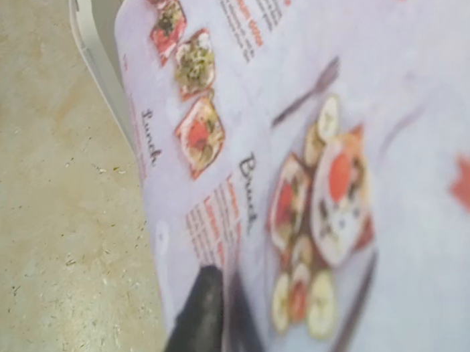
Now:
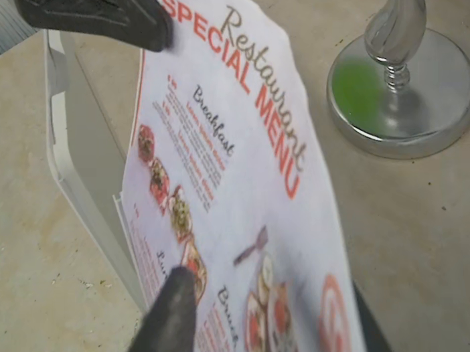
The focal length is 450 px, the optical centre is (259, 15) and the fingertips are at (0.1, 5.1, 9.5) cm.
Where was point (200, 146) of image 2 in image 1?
out of view
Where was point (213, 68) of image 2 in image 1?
out of view
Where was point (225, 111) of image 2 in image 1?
out of view
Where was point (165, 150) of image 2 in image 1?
out of view
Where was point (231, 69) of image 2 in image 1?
out of view
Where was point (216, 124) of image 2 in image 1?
out of view
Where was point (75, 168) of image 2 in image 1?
[99, 38]
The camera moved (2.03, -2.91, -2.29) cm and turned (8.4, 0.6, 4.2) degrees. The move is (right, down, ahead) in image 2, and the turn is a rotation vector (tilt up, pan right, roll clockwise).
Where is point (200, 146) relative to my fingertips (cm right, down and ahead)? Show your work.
Same point in image 1: out of view, so can't triangulate
Estimated depth ≈ 14.0 cm
Right of the camera ≈ -1.8 cm
Down from the camera ≈ 3.8 cm
Offset = (right, down, depth) − fingertips = (-1.8, 3.8, 14.0) − (0.1, 5.1, 9.5) = (-1.9, -1.3, 4.5) cm
Would closing now pinch that exact spot? no
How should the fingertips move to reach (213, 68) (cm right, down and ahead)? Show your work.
Same point in image 1: out of view, so can't triangulate
Estimated depth ≈ 12.9 cm
Right of the camera = (x − centre x) × depth / focal length = (213 − 259) × 12.9 / 450 = -1.3 cm
Down from the camera = (y − centre y) × depth / focal length = (68 − 15) × 12.9 / 450 = 1.5 cm
Offset = (right, down, depth) − fingertips = (-1.3, 1.5, 12.9) − (0.1, 5.1, 9.5) = (-1.4, -3.6, 3.4) cm
Would closing now pinch that exact spot? no
